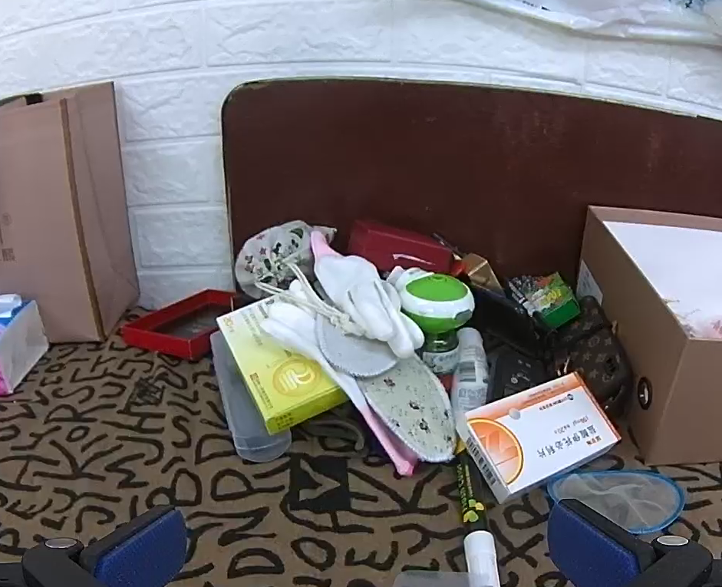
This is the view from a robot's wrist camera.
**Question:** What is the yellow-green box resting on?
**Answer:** A clear plastic container

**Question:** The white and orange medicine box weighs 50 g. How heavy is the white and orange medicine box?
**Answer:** The white and orange medicine box weighs 50 g.

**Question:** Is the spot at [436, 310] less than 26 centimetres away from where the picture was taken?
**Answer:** no

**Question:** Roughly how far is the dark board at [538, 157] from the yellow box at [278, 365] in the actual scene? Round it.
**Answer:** 35 centimetres

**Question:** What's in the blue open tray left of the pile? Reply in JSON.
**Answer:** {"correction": "The open tray left of the pile is red, not blue", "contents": "nothing obvious; it looks empty"}

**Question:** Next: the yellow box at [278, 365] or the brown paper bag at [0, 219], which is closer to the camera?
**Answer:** the yellow box

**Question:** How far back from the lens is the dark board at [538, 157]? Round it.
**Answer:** 57 centimetres

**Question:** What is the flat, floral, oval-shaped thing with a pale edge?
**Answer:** An insole

